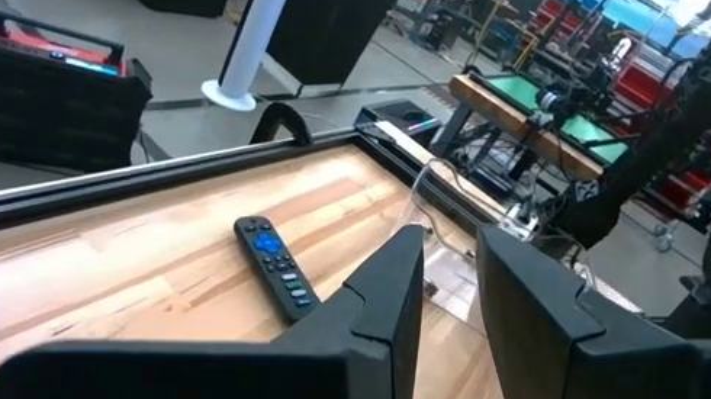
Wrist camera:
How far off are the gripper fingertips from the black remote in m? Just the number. 0.394
